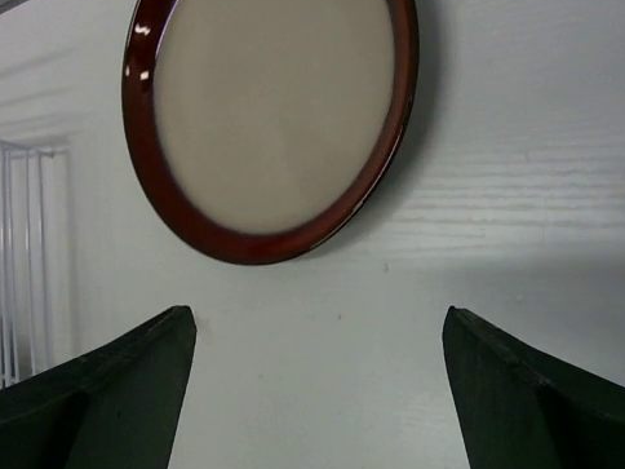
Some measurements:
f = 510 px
Query: From the jaws, how far left or right is the red-rimmed plate at pixel (258, 129)?
Result: Looks like 0.034 m left.
Query: Along the gripper's forward direction, how far do the fingertips have left to the red-rimmed plate at pixel (258, 129)?
Result: 0.163 m or so.
